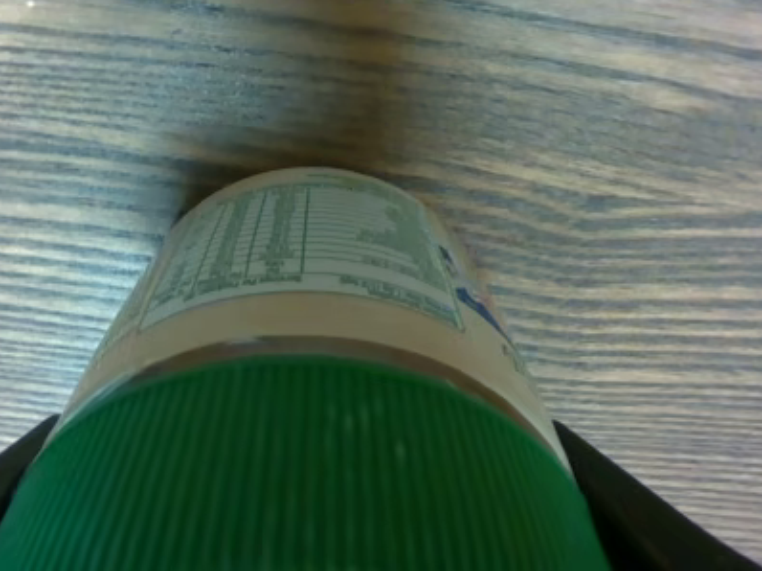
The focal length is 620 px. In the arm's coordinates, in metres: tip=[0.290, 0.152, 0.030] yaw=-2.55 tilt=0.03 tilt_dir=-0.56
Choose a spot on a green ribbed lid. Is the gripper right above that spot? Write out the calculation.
Green ribbed lid: at (282, 462)
Spot straight below the gripper: (320, 320)
Gap right in the image ≈ -0.002 m
Gap up in the image ≈ 0.029 m (measured in the arm's xy plane; from this camera angle, the point appears below the landing spot)
Image right, in the arm's axes = (cos(yaw), sin(yaw)) = (cos(-2.55), sin(-2.55)) = (-0.830, -0.558)
Image up, in the arm's axes = (-sin(yaw), cos(yaw)) = (0.558, -0.830)
Move = gap right × image right + gap up × image up = -0.002 × (-0.830, -0.558) + 0.029 × (0.558, -0.830) = (0.018, -0.023) m
Goal = tip + move = (0.290, 0.152) + (0.018, -0.023) = (0.308, 0.129) m
Length of the move = √(0.018² + (-0.023)²) = 0.029 m
Lined up (within 0.02 m)? 0.029 ≥ 0.02, so no
